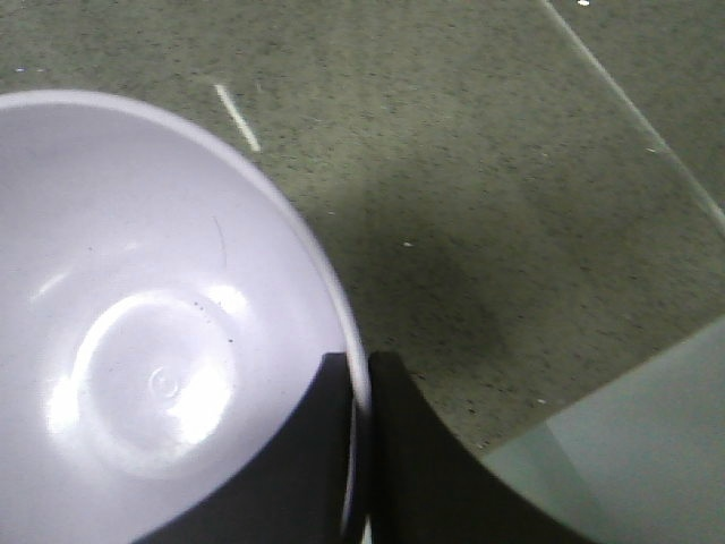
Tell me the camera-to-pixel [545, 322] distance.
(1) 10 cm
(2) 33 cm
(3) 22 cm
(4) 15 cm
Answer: (2) 33 cm
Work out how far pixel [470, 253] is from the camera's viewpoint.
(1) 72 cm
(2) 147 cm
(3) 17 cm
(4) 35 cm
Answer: (4) 35 cm
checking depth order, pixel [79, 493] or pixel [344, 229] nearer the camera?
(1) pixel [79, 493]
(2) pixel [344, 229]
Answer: (1) pixel [79, 493]
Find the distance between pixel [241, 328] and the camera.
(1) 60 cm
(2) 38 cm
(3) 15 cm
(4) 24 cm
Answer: (3) 15 cm
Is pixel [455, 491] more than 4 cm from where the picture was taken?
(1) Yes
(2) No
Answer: (1) Yes
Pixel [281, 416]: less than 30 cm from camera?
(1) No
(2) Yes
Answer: (2) Yes
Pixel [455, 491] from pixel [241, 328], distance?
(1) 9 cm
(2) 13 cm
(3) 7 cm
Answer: (1) 9 cm
